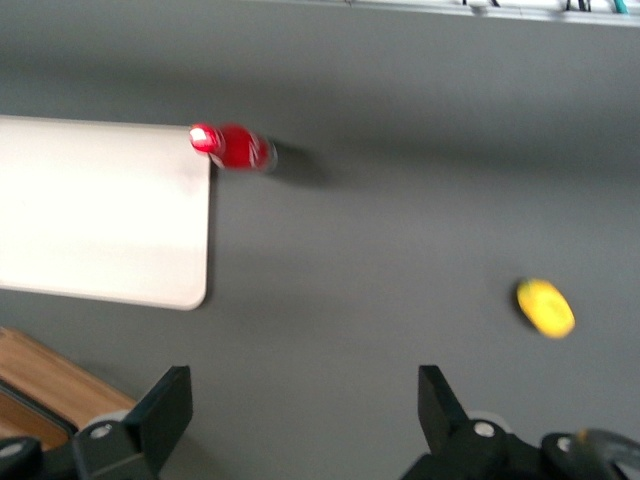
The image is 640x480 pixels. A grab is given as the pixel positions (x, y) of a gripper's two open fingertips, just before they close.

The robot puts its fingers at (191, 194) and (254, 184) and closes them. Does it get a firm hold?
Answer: No

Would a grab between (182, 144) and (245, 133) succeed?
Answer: Yes

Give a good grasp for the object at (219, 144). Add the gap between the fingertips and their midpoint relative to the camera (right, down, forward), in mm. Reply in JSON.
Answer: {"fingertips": [[187, 144], [234, 123]], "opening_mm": 56, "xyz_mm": [-119, -112, 404]}

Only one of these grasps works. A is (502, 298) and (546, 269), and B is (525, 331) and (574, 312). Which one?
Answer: B

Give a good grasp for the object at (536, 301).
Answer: [[518, 319], [562, 289]]

